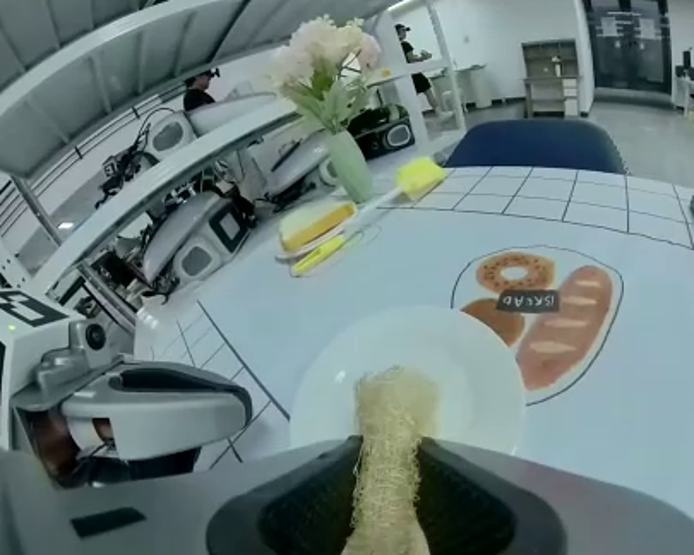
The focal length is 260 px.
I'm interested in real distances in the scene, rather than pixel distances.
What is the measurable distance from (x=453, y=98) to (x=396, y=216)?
1.484m

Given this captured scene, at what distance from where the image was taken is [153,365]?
0.524ft

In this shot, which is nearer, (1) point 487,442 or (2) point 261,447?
(1) point 487,442

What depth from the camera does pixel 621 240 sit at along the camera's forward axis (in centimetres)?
16.2

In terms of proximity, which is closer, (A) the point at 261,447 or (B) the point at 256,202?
(A) the point at 261,447

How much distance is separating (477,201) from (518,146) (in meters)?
0.186

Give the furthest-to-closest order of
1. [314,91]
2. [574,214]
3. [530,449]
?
[314,91], [574,214], [530,449]

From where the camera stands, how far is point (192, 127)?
0.835 metres

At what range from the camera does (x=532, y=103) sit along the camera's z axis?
314.5cm

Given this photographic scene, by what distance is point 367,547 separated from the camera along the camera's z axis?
7.4cm

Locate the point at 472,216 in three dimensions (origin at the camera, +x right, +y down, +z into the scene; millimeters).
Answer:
(148, -77, 290)

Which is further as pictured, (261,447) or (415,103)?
(415,103)

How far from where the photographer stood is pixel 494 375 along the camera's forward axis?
129mm

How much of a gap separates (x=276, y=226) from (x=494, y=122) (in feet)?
2.554

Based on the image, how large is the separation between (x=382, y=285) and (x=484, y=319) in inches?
4.31

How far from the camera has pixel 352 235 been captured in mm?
377

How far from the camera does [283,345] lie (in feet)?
0.828

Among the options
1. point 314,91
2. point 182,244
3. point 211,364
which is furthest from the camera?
point 182,244

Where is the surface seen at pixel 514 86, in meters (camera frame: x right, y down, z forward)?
(2.574, -3.264, 3.279)

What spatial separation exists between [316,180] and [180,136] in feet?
1.802

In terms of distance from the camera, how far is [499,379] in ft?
0.413

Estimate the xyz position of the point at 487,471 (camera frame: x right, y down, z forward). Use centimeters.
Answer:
(4.0, 5.7, 5.6)

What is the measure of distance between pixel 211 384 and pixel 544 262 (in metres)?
0.270
